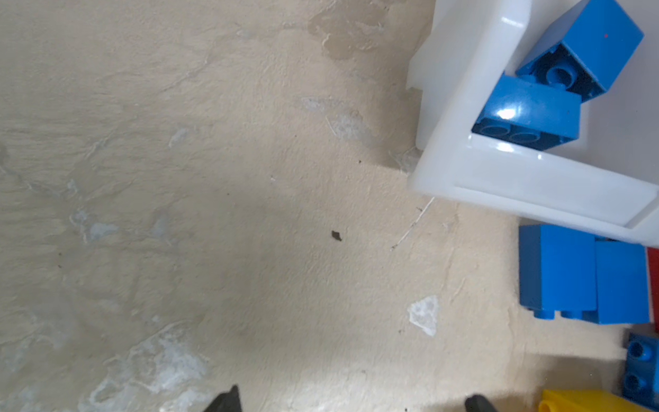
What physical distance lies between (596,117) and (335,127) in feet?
0.468

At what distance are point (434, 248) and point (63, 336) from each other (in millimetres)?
158

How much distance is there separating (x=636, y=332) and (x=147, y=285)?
0.815 feet

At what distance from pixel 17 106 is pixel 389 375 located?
18.5cm

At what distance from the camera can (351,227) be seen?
0.165 metres

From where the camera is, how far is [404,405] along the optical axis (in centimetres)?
16.0

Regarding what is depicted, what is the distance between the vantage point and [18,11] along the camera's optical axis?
0.507 ft

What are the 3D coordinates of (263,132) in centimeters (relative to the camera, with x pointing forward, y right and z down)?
(16.4, -2.9, -3.1)

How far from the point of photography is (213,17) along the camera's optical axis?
0.546 ft

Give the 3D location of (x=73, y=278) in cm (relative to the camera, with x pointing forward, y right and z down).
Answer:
(14.7, -9.9, 2.7)

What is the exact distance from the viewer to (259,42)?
6.63 inches

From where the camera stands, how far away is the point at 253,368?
0.499 feet

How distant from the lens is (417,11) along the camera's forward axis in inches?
7.19

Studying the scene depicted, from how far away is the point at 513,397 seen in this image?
16.8 centimetres

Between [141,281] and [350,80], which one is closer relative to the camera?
[141,281]

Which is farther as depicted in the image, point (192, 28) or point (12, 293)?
point (192, 28)

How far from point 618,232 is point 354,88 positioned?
0.138 metres

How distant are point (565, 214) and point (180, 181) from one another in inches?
6.48

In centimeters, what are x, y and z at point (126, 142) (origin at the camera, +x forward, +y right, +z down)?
(15.5, -8.3, -2.4)

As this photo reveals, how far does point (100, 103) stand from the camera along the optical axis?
0.155 m
